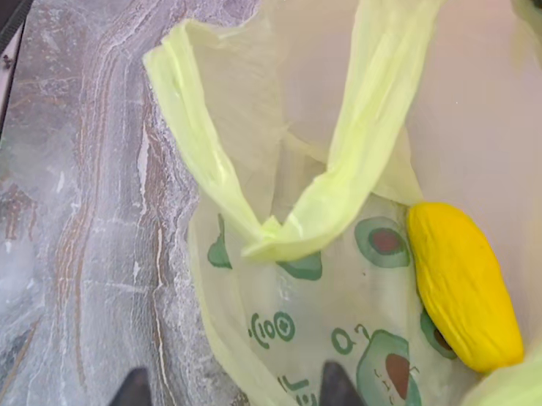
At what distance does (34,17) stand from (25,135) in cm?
10.8

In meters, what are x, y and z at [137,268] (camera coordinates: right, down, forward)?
(-0.082, 0.035, 0.306)

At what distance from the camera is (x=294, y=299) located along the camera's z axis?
340 millimetres

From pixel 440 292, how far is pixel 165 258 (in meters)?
0.189

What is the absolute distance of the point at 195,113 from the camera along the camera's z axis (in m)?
0.136

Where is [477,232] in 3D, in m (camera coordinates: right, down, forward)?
(0.150, 0.017, 0.386)

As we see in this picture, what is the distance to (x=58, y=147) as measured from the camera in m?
0.316

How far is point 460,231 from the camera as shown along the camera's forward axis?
1.244ft

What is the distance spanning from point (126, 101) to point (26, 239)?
123 mm

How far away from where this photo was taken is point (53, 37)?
0.354m

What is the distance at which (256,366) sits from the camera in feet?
0.932

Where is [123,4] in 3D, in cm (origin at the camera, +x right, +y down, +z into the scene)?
(-13.0, -16.4, 40.5)

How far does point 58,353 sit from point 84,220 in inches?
2.87

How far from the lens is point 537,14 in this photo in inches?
7.09

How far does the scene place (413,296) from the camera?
0.392m

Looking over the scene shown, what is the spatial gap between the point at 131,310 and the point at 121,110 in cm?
13.8

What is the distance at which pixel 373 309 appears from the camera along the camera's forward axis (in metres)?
0.372

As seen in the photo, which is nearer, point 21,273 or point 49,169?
point 21,273

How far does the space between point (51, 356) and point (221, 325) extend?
9.0cm
